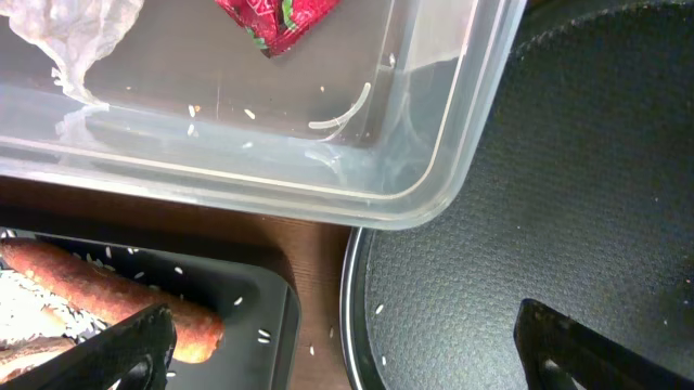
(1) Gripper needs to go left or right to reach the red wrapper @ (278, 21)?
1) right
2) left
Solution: 2
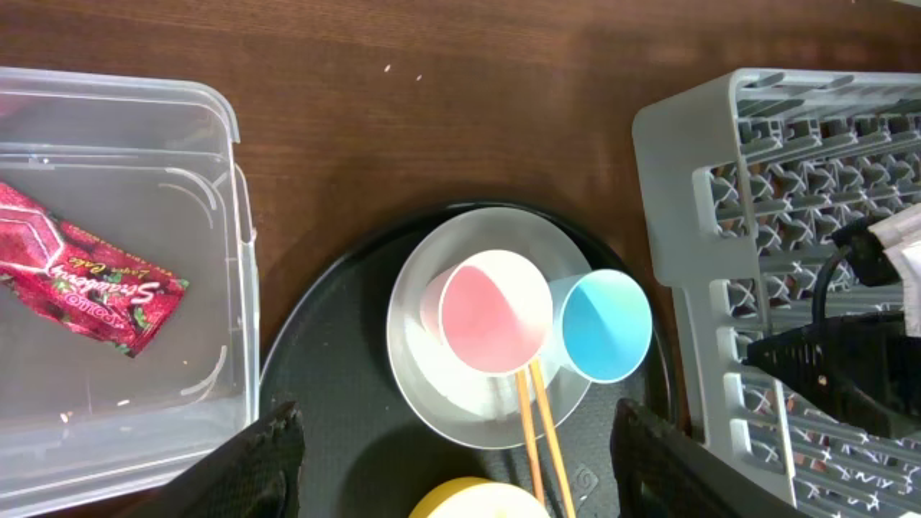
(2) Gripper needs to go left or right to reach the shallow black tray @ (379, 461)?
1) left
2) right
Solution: 1
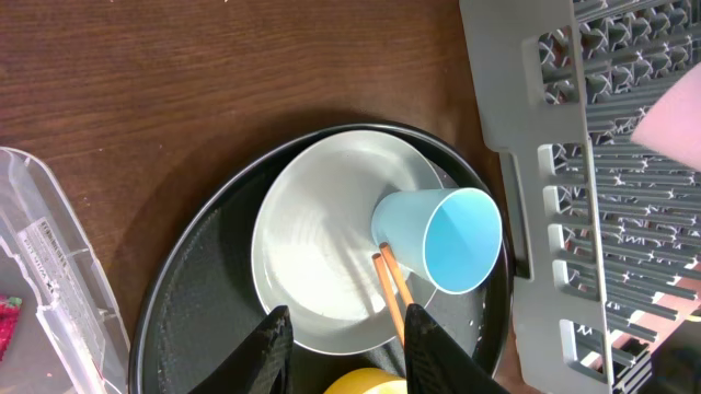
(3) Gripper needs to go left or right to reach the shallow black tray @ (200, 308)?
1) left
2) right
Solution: 1
